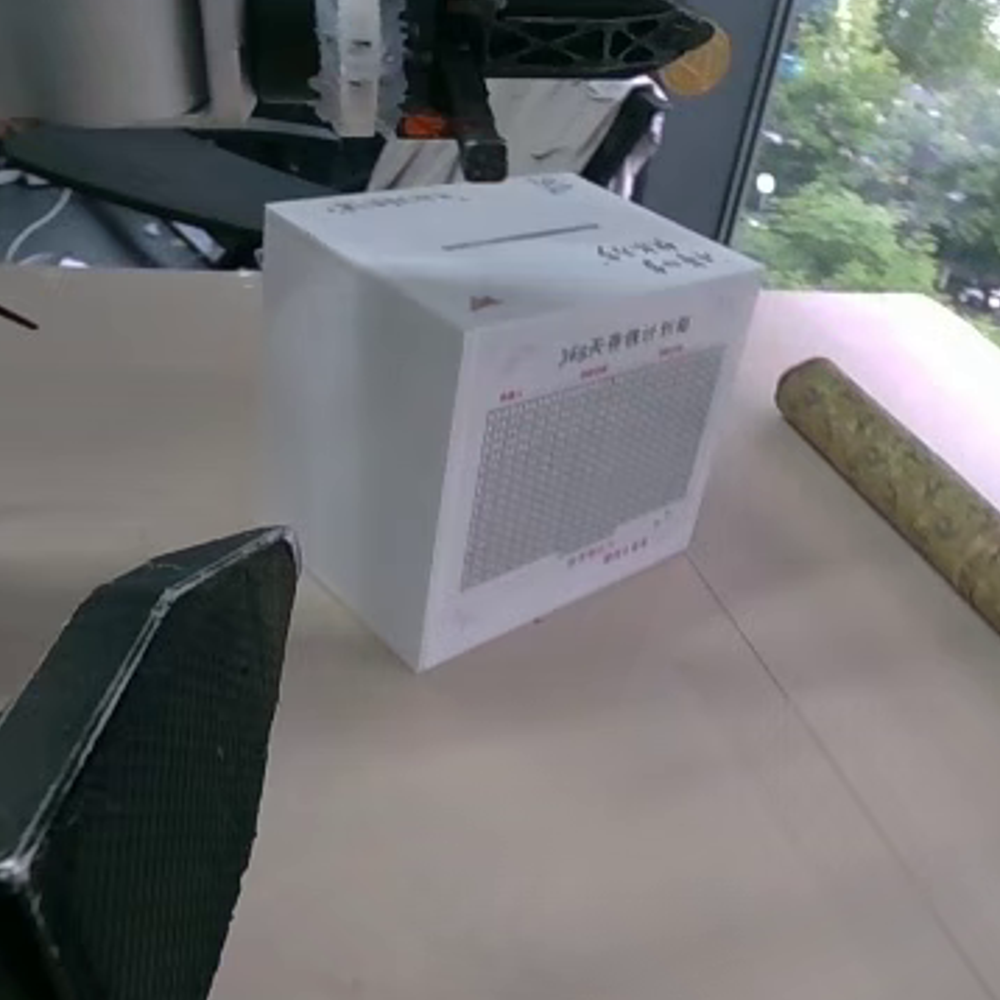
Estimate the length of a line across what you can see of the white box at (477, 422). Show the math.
Physical size ≈ 19.4 cm
Opposite edges: (265, 436), (725, 406)
Apparent size = √((725 - 265)² + (436 - 406)²) = 461 px
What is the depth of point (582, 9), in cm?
32.2
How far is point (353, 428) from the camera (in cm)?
40.2
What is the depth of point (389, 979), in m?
0.31
